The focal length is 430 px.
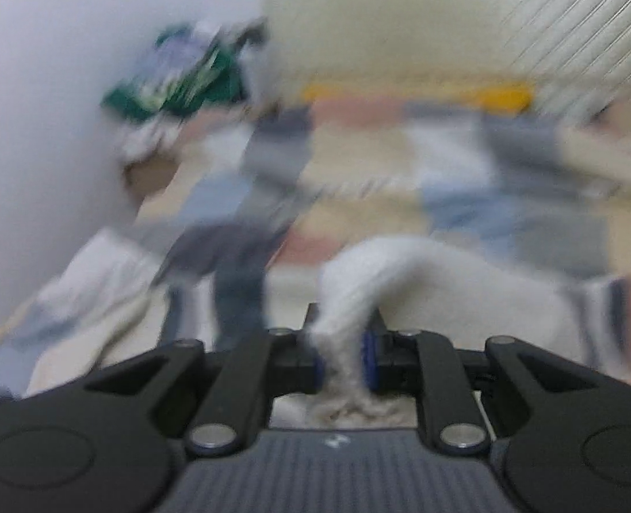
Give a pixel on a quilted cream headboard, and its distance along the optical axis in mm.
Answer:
[447,22], 984 mm

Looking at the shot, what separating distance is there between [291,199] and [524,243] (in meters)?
0.46

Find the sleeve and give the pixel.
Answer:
(390, 269)

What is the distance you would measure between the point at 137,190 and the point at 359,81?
849mm

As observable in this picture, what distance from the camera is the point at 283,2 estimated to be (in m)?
1.16

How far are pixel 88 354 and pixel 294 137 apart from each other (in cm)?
66.2

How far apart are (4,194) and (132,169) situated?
0.47 m

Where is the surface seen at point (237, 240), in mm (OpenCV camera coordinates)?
(-137, -27, 739)

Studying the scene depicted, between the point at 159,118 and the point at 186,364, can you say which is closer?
the point at 186,364

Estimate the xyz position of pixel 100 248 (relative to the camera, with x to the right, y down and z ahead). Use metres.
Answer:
(-0.393, -0.007, 0.708)

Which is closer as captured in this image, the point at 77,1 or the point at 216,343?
the point at 216,343

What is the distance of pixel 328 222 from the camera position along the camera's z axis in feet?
2.56

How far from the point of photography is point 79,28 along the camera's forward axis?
1.10 meters

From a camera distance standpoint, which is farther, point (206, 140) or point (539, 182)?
point (206, 140)

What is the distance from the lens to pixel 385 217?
30.54 inches

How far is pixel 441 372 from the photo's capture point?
0.261 ft

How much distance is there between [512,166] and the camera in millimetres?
743

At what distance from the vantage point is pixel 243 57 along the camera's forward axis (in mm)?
1356

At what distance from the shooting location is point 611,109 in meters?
0.84
